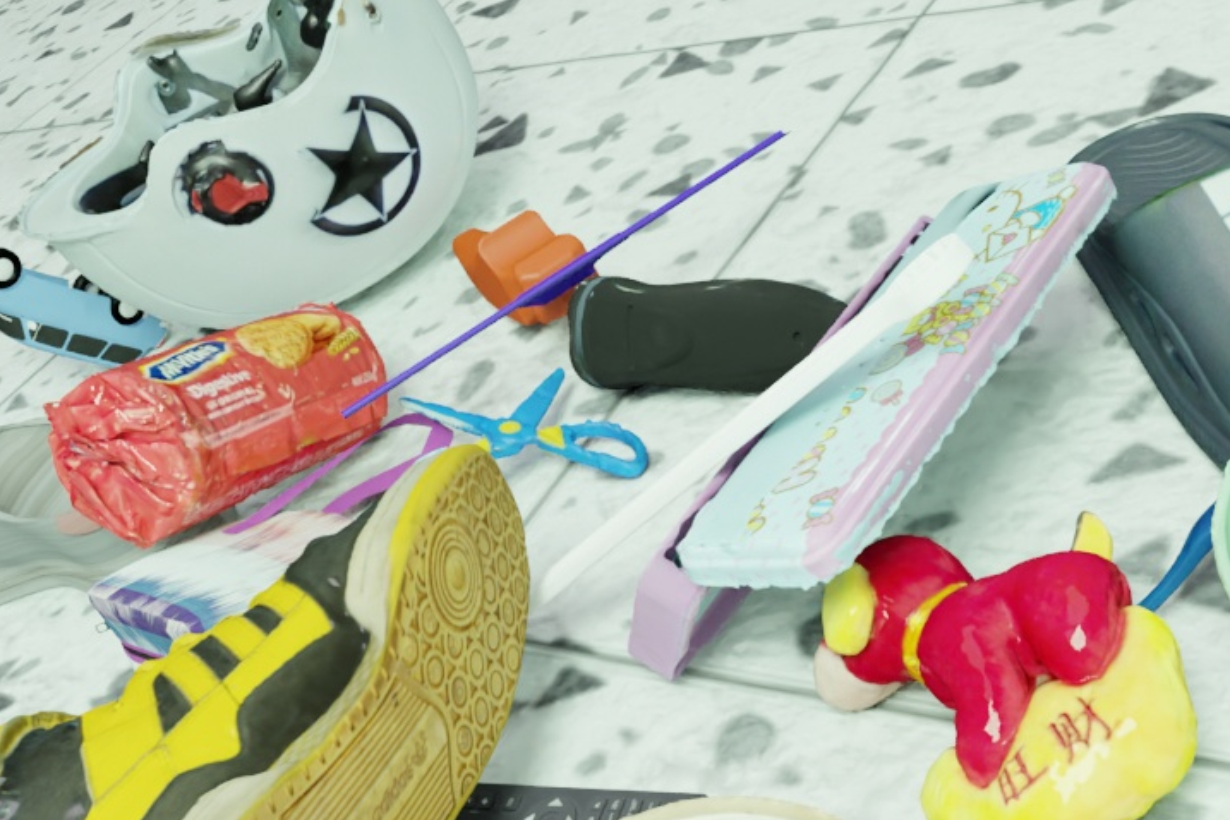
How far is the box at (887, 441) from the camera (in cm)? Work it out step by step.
Endpoints: (1073, 164), (665, 676)
Physical span ≈ 23.5 cm
Apparent span = sqrt((1073 - 665)^2 + (676 - 164)^2) = 655 px
Focal length ≈ 1570 px
Depth = focal length * physical span / apparent span = 1570 * 23.5 / 655 = 56.3 cm
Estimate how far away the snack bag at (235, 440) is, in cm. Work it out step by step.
Endpoints: (62, 486), (372, 339)
Physical span ≈ 16.0 cm
Apparent span = sqrt((372 - 62)^2 + (486 - 339)^2) = 343 px
Depth = focal length * physical span / apparent span = 1570 * 16.0 / 343 = 73.2 cm
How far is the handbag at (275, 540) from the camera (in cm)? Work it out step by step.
Endpoints: (105, 625), (454, 436)
Physical span ≈ 17.4 cm
Apparent span = sqrt((454 - 105)^2 + (625 - 436)^2) = 397 px
Depth = focal length * physical span / apparent span = 1570 * 17.4 / 397 = 68.8 cm
